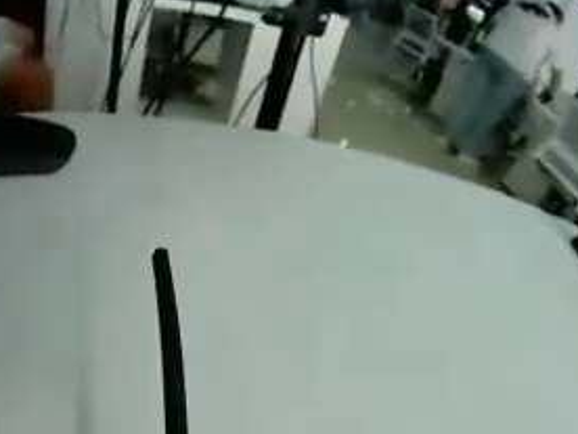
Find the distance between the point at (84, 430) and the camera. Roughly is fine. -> 6 inches
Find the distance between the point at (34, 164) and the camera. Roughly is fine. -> 11 inches
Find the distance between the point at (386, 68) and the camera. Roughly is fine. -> 172 inches
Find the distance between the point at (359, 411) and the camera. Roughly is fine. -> 9 inches
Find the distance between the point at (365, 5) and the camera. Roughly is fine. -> 182 inches
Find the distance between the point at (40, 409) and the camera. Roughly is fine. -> 6 inches
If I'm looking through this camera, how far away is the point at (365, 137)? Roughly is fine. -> 108 inches
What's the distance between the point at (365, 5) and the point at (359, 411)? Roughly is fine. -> 204 inches
